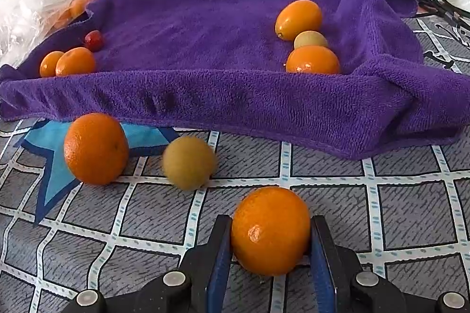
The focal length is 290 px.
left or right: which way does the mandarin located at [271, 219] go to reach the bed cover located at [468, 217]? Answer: right
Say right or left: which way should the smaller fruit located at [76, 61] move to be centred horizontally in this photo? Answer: right
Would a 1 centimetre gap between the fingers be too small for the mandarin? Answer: Yes.
